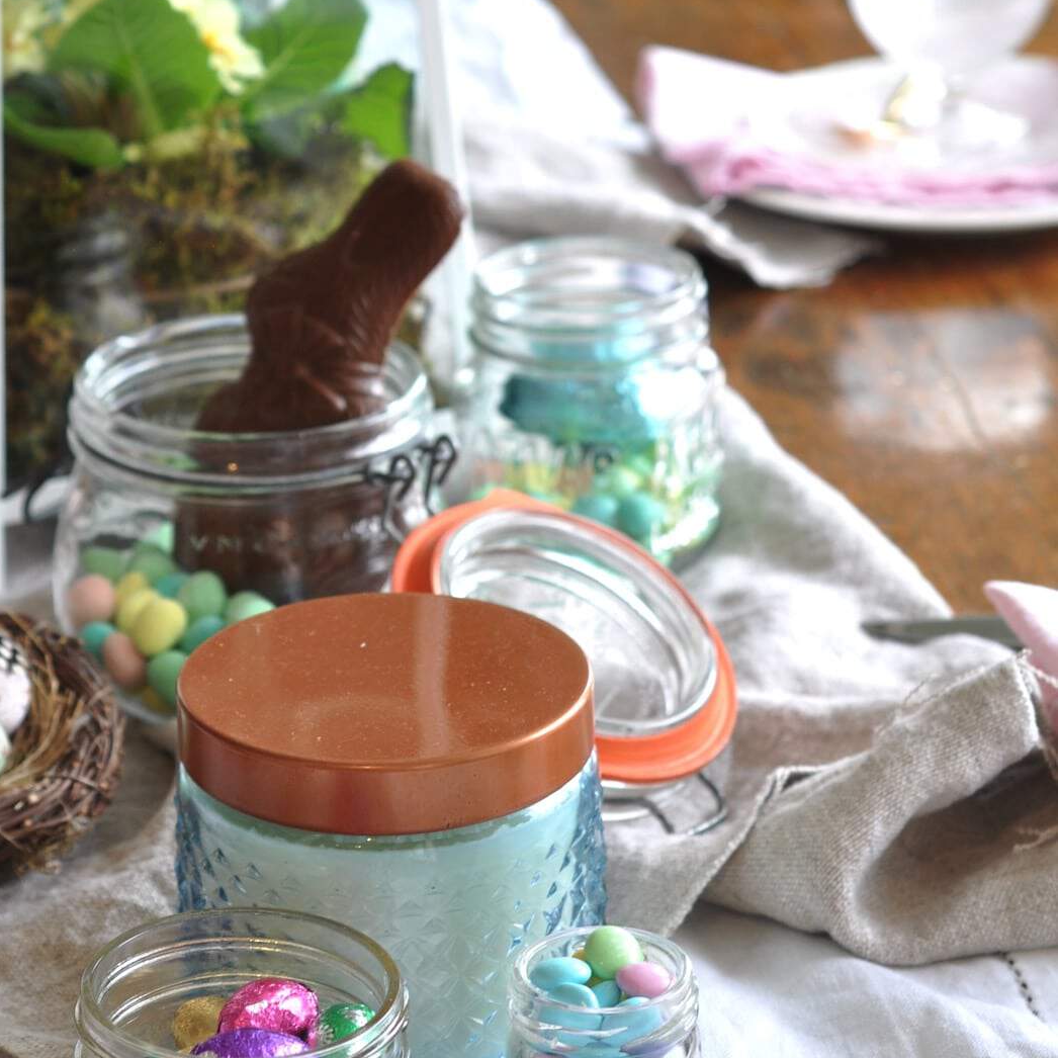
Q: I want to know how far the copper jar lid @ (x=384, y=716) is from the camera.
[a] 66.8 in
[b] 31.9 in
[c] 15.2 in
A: b
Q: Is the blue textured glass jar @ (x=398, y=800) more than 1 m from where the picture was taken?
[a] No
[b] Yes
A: a
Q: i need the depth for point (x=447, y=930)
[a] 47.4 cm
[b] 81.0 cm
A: b
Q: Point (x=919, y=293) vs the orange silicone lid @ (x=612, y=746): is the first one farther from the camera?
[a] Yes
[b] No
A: a
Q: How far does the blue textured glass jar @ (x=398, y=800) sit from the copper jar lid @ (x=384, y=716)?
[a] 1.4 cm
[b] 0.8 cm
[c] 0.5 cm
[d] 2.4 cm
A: d
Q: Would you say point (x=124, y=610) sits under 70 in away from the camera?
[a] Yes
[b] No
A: a
